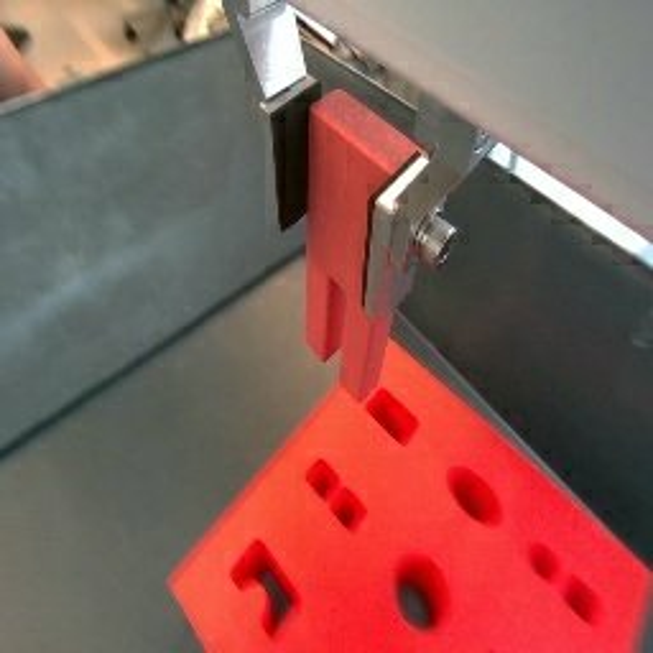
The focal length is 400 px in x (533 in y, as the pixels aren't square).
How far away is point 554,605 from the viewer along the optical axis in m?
0.256

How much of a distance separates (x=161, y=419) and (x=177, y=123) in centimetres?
23.9

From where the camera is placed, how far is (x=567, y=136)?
2.54 inches

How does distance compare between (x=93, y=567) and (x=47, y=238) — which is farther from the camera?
(x=47, y=238)

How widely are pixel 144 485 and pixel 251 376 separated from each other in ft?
0.399

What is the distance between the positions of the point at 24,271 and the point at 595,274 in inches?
19.17

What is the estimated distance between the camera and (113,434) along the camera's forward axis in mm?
368

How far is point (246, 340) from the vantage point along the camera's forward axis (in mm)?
425

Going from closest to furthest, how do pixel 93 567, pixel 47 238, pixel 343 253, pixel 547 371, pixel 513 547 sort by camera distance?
pixel 343 253
pixel 513 547
pixel 93 567
pixel 547 371
pixel 47 238

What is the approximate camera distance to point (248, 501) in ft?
0.946

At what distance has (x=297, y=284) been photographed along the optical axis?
46.7 cm

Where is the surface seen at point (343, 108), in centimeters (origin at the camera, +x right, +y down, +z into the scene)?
(0.8, -5.4, 13.1)

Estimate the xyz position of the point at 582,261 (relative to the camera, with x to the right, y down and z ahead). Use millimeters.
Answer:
(202, -37, 301)

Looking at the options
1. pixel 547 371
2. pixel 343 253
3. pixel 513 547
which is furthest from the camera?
pixel 547 371

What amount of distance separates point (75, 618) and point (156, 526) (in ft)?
0.229

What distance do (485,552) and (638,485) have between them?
140mm

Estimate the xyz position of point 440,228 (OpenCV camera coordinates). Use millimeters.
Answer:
(32, -20, 106)

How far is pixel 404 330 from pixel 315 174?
1.006ft

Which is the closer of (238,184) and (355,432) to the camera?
(355,432)

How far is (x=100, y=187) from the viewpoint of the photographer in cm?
39.7

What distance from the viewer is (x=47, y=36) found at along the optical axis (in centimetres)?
115.1

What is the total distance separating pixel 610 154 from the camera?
2.42 inches

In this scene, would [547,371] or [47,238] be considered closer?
[547,371]
